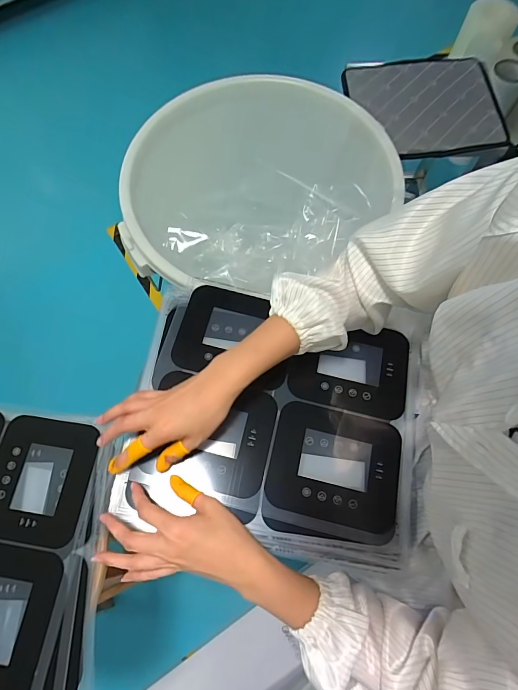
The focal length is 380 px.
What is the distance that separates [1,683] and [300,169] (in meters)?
0.931

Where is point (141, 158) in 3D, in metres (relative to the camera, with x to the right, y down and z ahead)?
(-0.251, -0.395, 0.830)

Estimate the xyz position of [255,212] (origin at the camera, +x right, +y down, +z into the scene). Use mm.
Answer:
(-11, -355, 1058)

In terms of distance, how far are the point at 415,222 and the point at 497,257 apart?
9.8cm

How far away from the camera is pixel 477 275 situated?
33.0cm

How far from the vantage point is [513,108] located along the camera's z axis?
125.4 centimetres

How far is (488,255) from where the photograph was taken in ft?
1.006

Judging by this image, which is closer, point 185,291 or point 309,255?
point 185,291

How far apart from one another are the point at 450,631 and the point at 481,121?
96.8cm

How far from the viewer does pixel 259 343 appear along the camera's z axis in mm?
417

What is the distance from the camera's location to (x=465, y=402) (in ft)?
1.048

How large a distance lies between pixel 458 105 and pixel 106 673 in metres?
1.513

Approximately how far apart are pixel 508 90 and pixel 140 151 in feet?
3.497

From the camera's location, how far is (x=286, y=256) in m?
0.796

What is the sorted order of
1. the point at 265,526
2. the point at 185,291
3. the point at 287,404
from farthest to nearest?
the point at 185,291 > the point at 287,404 > the point at 265,526

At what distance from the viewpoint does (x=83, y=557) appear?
42.7cm

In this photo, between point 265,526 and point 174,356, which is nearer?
point 265,526

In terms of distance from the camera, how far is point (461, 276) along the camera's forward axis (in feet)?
1.128

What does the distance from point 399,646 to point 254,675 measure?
1.203 meters

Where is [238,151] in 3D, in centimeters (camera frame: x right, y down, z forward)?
(-4.5, -40.9, 83.9)

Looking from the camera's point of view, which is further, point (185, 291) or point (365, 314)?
point (185, 291)

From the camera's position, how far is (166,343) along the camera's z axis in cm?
47.8

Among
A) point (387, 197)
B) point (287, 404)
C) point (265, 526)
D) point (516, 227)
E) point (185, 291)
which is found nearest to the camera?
point (516, 227)
